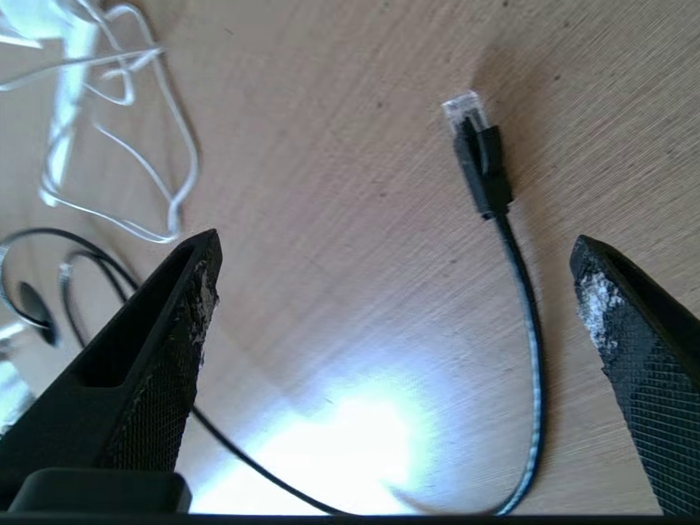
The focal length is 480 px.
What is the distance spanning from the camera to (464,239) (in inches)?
7.98

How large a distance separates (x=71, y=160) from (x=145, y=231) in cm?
10.1

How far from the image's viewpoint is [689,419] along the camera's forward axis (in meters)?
0.074

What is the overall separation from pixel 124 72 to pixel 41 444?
29.9cm

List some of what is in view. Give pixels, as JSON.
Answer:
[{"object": "black ethernet cable", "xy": [531, 315]}]

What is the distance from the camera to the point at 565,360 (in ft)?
0.641

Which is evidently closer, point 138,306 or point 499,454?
point 138,306

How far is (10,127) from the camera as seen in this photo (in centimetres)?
41.8

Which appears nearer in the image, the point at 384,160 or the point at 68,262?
the point at 384,160

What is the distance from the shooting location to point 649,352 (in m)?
0.085

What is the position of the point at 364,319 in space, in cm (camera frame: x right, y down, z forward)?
(0.8, 3.1, 25.6)

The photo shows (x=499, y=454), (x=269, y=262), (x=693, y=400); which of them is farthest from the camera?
(x=269, y=262)

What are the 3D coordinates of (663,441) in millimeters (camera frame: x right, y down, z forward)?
(56, 32, 82)

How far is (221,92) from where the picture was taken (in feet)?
0.844

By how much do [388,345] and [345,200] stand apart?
0.080m

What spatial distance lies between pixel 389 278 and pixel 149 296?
154 mm

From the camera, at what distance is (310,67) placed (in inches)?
8.50

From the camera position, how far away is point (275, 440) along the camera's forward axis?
0.354 meters
